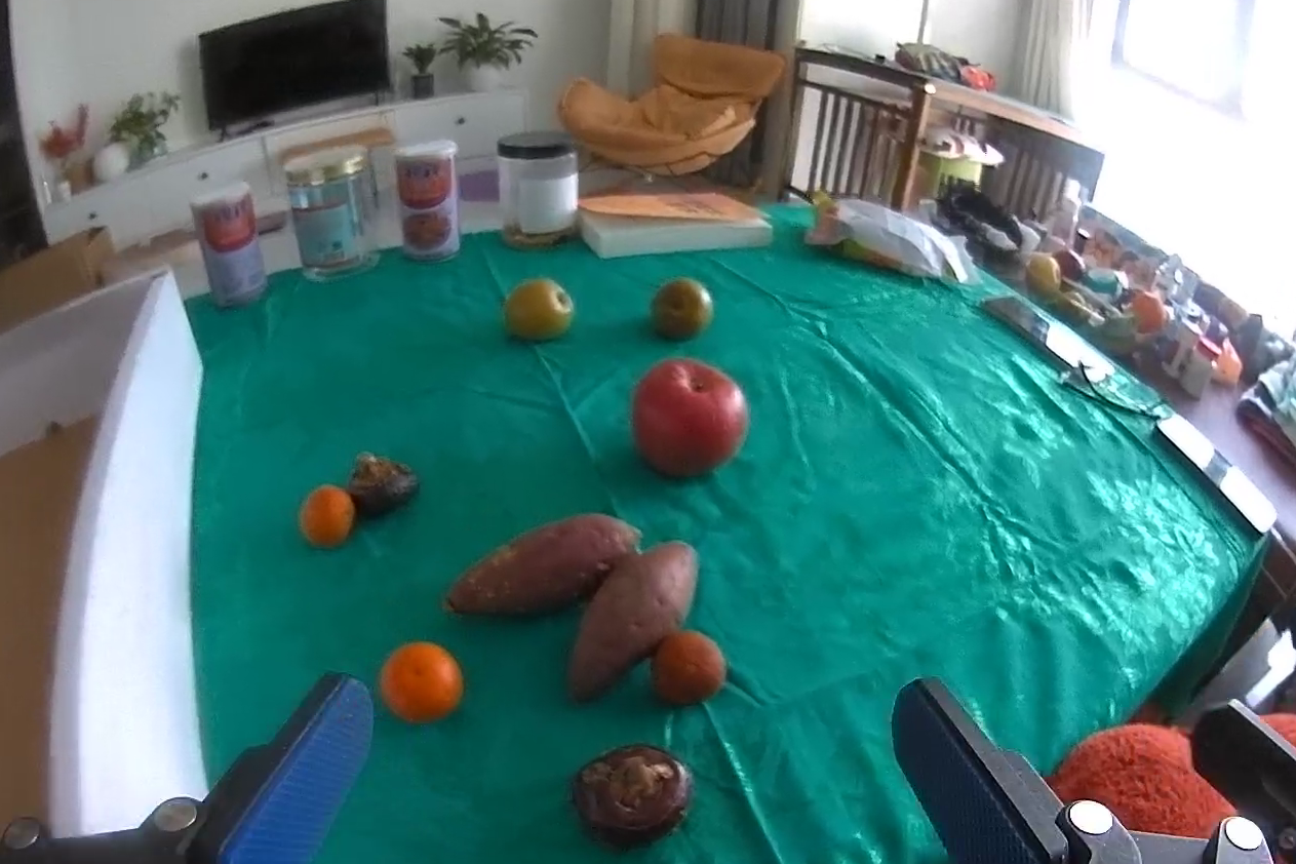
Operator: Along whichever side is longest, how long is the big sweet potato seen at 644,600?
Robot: Roughly 7.7 cm at its longest.
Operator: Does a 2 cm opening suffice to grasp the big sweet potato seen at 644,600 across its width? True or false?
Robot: false
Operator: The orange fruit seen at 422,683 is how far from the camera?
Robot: Roughly 24.2 cm from the viewpoint.
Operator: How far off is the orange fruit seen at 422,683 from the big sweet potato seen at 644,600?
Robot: It's about 10.0 cm.
